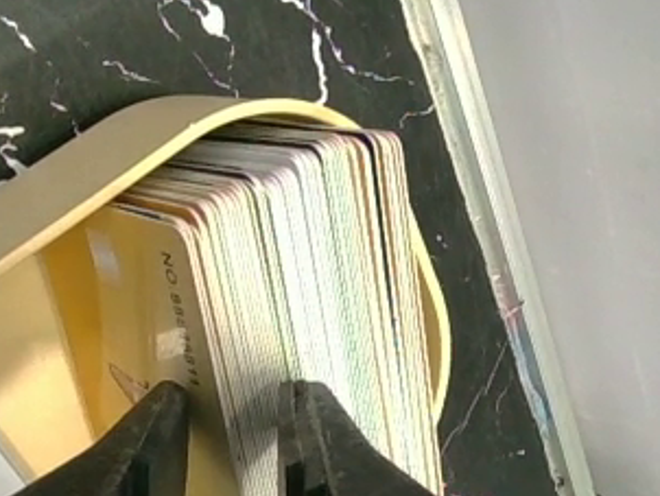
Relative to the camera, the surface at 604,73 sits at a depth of 0.26 metres.
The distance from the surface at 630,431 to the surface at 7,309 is 0.27 metres.
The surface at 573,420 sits 0.34 metres from the camera.
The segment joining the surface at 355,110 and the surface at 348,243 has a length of 0.08 metres.
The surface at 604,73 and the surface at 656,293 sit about 0.08 metres from each other.
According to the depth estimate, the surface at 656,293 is 0.30 metres from the camera.
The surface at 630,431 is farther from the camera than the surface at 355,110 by 0.13 metres.
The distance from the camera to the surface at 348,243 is 0.15 metres.
